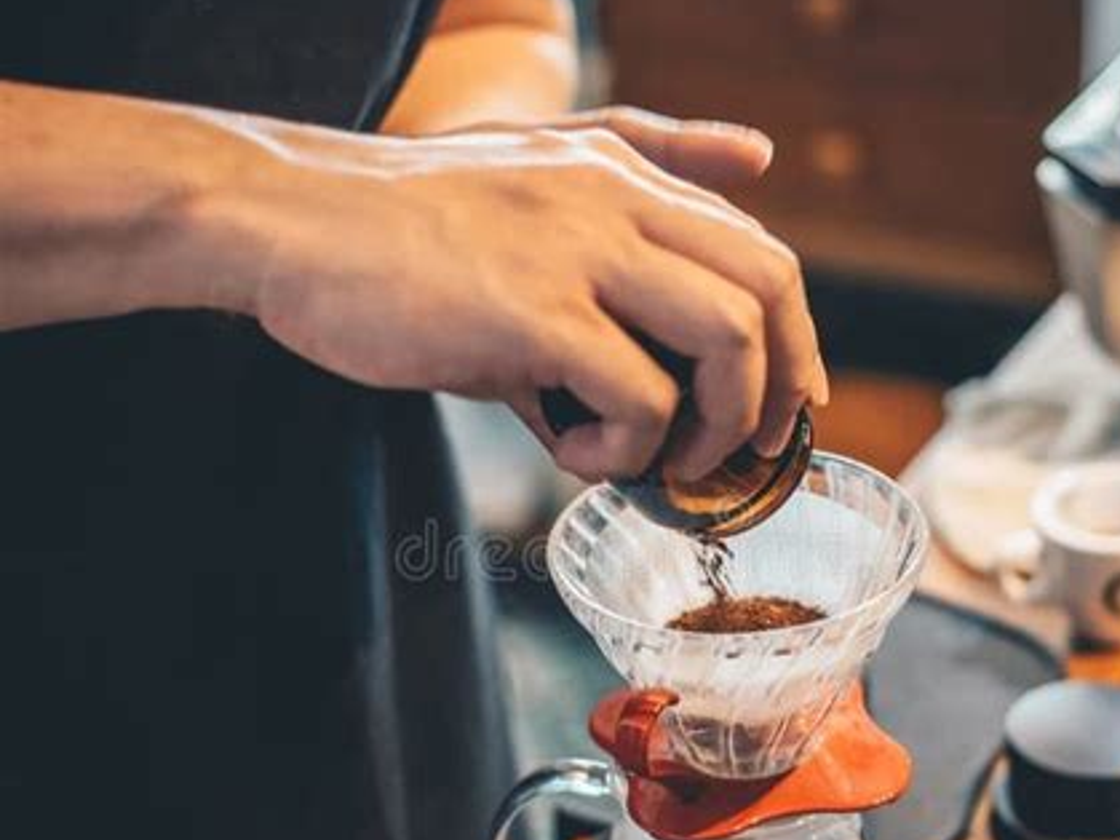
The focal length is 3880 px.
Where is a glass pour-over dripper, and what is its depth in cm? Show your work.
Pixel: (776, 557)
Edge pixels: (594, 638), (918, 573)
Size in pixels = √((918 - 594)² + (638 - 573)²) = 330 px
Physical size ≈ 10.1 cm
Depth = focal length · physical size / size in pixels = 3880 · 10.1 / 330 = 118.8 cm
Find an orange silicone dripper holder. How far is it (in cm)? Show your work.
Pixel: (747, 803)
Edge pixels: (597, 742), (910, 774)
Size in pixels = √((910 - 597)² + (774 - 742)²) = 315 px
Physical size ≈ 9.4 cm
Depth = focal length · physical size / size in pixels = 3880 · 9.4 / 315 = 115.8 cm
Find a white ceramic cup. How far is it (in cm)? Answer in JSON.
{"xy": [1105, 547], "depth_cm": 148.7}
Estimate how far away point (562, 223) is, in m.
1.06
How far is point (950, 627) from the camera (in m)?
1.51
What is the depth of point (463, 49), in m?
1.47
